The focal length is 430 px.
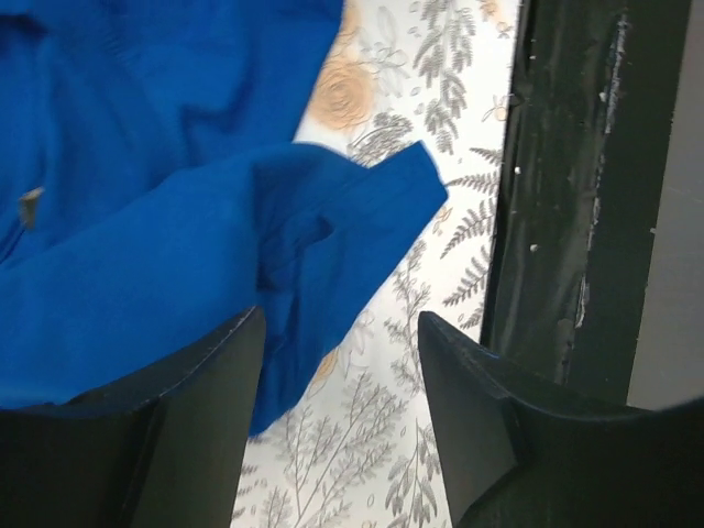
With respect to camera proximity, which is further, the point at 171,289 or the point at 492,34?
the point at 492,34

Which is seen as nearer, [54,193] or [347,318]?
[54,193]

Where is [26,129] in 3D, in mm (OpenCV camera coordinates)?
(-140, -61, 188)

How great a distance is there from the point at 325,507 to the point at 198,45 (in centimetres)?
26.6

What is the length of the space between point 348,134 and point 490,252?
11.5cm

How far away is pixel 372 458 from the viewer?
26.4 cm

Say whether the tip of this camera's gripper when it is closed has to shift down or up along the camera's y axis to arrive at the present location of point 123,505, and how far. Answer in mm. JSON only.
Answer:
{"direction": "down", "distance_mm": 17}

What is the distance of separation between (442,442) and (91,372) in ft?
0.417

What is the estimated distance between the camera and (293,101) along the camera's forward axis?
22.8 centimetres

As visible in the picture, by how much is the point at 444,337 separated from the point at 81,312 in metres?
0.134

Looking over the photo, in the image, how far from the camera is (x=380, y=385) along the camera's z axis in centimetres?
26.1

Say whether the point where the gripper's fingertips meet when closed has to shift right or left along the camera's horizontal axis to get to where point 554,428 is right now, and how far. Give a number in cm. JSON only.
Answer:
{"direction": "right", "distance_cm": 2.8}

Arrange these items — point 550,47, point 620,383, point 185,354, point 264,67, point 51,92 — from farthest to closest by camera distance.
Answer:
point 620,383, point 550,47, point 264,67, point 51,92, point 185,354

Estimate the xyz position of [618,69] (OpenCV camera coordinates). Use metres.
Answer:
(0.184, -0.133, 0.285)

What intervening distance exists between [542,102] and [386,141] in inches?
4.37

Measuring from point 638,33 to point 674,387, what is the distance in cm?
25.6

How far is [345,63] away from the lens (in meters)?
0.240

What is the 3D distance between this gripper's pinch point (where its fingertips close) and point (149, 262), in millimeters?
77

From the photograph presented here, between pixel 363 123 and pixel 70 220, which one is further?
pixel 363 123

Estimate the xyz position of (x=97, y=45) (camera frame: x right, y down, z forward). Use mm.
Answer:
(-110, -99, 190)

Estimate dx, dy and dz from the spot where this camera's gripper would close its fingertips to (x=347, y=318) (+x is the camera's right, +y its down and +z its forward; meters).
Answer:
(0.003, 0.010, 0.095)

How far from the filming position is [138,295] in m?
0.162

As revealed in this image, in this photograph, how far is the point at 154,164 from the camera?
0.202 meters

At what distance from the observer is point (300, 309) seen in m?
0.225

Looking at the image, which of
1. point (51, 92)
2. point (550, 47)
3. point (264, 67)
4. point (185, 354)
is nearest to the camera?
point (185, 354)

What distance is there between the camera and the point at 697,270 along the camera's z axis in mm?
317

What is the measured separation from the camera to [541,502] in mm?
63
